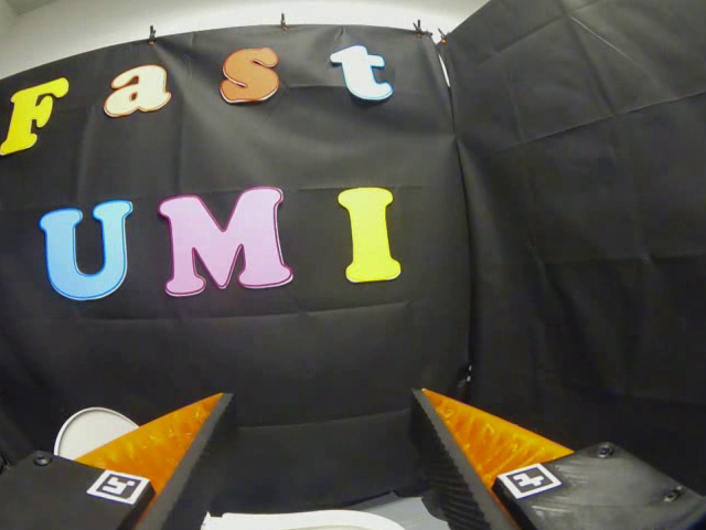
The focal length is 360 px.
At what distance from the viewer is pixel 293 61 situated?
1.020 metres

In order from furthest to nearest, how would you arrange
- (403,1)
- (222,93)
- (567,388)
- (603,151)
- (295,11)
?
(403,1) > (295,11) > (222,93) > (567,388) > (603,151)

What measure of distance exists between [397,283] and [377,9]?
1267 millimetres

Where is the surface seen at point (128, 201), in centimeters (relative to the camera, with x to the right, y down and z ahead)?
(-64.3, -20.6, 88.2)

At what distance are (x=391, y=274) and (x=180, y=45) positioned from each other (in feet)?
3.772

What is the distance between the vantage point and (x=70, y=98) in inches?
32.88

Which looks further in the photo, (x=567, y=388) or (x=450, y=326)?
(x=450, y=326)

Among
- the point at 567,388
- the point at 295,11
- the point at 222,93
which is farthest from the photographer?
the point at 295,11

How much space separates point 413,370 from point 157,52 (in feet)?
4.905

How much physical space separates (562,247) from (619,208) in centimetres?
21.2

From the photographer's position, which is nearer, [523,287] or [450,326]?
[523,287]

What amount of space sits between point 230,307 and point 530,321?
850mm

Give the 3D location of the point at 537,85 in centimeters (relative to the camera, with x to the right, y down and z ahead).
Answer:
(54.1, -57.4, 81.2)

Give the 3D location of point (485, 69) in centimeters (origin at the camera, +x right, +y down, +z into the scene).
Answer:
(45.5, -73.1, 97.0)

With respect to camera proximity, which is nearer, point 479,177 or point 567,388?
point 567,388

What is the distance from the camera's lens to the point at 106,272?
855 millimetres

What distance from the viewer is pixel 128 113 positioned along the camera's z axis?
2.924 feet

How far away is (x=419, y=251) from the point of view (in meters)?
1.074

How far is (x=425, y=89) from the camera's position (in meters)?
1.112

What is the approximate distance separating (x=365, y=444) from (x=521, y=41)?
4.889ft

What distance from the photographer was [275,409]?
92.8cm

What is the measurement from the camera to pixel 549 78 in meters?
0.770

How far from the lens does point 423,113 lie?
1108mm
